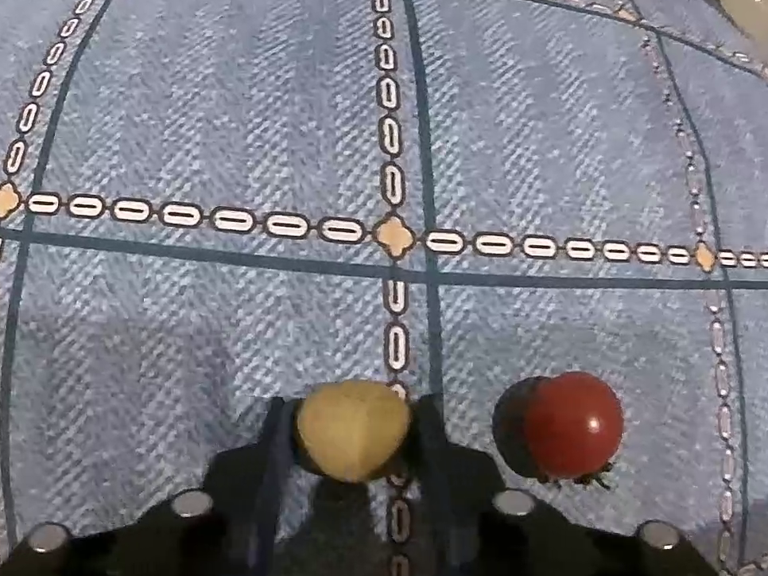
Is the small yellow fruit @ (348, 437) to the right of the red tomato @ (572, 425) or to the left of it, in the image? Format: JSON
=> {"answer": "left"}
is a 2.5 in opening between the fingers too small for the small yellow fruit @ (348, 437)? Format: JSON
=> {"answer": false}
